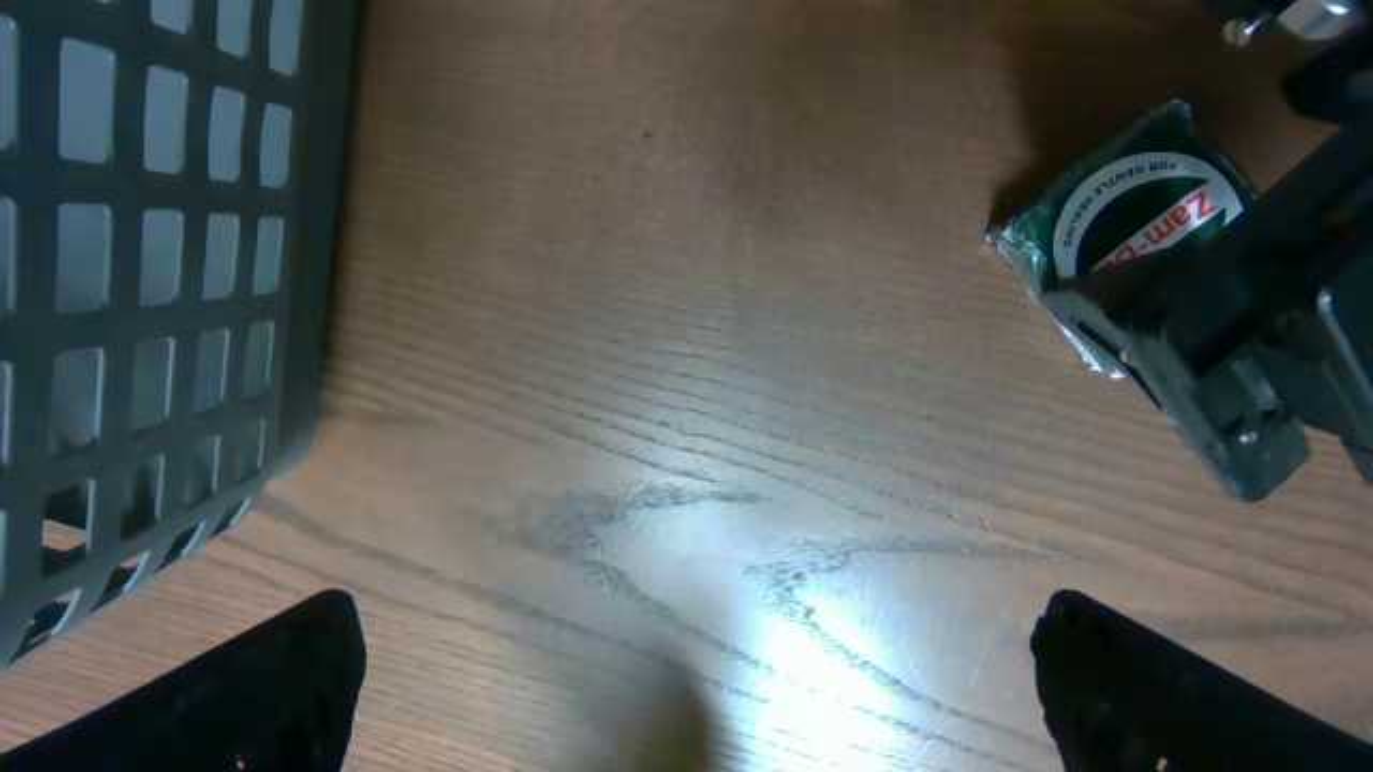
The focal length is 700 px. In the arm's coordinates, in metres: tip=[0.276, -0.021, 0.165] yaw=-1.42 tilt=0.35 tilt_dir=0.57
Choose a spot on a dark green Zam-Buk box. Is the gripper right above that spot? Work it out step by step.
Dark green Zam-Buk box: pixel (1155, 191)
Where the gripper would land: (756, 410)
Gap right in the image ≈ 0.124 m
Gap up in the image ≈ 0.078 m
Image right, in the arm's axes = (cos(yaw), sin(yaw)) = (cos(-1.42), sin(-1.42)) = (0.150, -0.989)
Image up, in the arm's axes = (-sin(yaw), cos(yaw)) = (0.989, 0.150)
Move = gap right × image right + gap up × image up = 0.124 × (0.150, -0.989) + 0.078 × (0.989, 0.150) = (0.096, -0.111) m
New position = tip + move = (0.276, -0.021) + (0.096, -0.111) = (0.372, -0.132) m
Length of the move = √(0.096² + (-0.111)²) = 0.147 m
Lined up (within 0.02 m)? 0.147 ≥ 0.02, so no
